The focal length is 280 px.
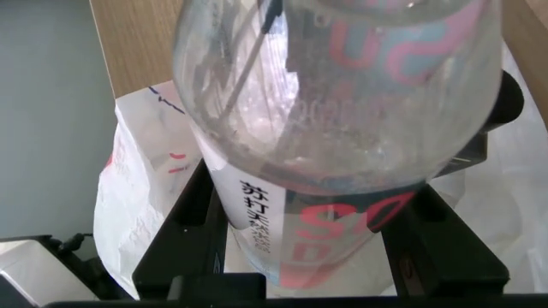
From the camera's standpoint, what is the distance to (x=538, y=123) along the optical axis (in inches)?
7.58

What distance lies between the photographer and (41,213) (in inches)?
33.48

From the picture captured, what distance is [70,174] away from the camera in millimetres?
879

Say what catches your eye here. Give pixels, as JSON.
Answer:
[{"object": "bottle", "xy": [343, 128]}]

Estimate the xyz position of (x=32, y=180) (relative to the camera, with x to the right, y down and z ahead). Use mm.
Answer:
(-744, 89, 858)

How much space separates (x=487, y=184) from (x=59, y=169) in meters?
1.07

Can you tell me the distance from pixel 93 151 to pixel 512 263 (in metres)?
1.04

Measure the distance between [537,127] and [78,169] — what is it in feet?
3.50

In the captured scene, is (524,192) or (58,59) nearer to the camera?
(524,192)

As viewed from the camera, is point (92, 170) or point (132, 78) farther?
point (92, 170)

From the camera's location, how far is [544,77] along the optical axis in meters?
0.31

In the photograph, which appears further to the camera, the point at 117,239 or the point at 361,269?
the point at 361,269

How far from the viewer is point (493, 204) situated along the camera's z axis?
0.680 ft

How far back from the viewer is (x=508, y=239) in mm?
192

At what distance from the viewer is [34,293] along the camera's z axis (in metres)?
0.58

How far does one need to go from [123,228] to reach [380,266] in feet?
0.64

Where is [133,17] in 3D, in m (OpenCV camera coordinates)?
(-0.141, -0.137, 0.282)

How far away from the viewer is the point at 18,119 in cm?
91.2
